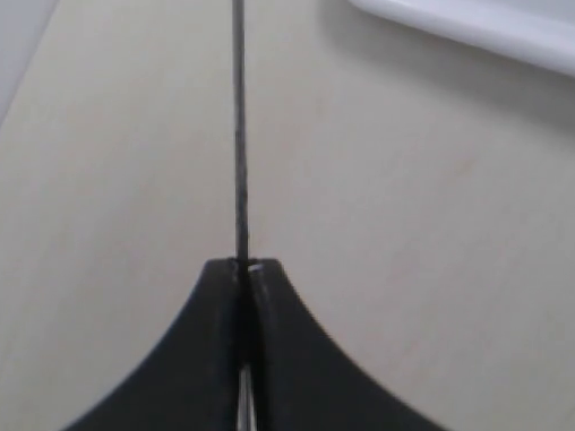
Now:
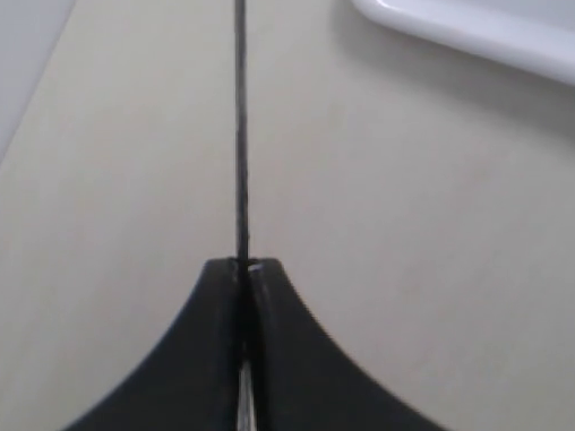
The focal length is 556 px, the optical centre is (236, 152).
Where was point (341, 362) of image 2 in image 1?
on the gripper
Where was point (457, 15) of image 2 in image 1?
[445, 4]
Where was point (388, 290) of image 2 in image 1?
[377, 276]
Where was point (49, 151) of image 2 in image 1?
[37, 142]
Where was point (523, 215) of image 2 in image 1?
[509, 201]
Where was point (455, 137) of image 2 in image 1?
[442, 125]
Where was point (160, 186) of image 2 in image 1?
[150, 176]
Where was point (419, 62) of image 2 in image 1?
[407, 51]
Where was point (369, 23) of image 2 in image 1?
[358, 12]
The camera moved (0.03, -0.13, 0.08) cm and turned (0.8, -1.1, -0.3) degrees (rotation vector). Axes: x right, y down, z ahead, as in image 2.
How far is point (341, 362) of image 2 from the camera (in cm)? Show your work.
In image 1: it moves with the camera, so can't triangulate
Depth by eye ≈ 7.8 cm
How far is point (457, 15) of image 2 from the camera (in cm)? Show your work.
In image 1: (445, 4)
Lens distortion: small
With the camera's turn undone = (445, 4) rotated by (-0.8, 1.1, 0.3) degrees = (457, 12)
Shift in y = 12 - 15 = -3 px, too small to triangulate
Depth by eye ≈ 21.3 cm
